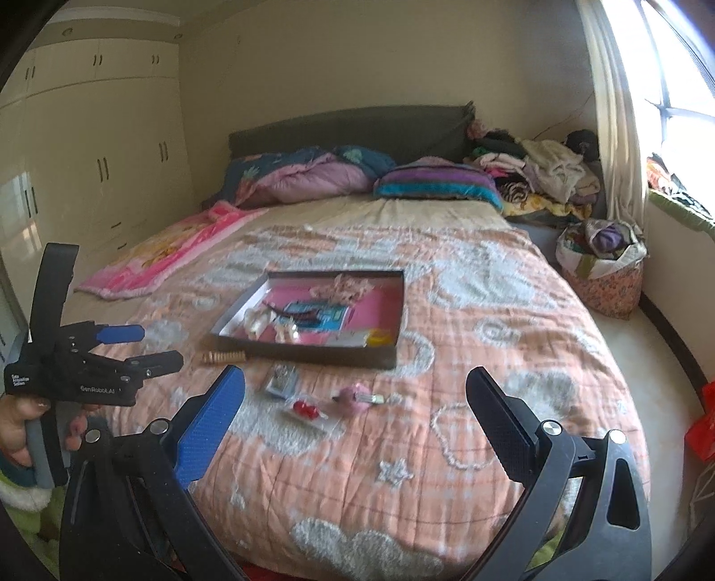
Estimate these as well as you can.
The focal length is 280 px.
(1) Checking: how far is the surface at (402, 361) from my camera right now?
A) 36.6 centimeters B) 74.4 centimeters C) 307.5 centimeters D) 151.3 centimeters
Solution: A
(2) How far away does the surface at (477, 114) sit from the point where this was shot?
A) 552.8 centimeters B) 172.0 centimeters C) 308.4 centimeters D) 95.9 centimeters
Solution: B
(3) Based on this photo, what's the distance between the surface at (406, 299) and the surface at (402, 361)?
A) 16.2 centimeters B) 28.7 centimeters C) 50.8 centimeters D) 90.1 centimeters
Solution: A
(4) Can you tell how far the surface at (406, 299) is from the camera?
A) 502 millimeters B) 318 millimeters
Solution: A
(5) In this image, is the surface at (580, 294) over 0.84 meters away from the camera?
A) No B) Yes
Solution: B
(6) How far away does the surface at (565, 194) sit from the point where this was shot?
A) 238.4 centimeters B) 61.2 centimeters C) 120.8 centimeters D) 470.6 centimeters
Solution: C
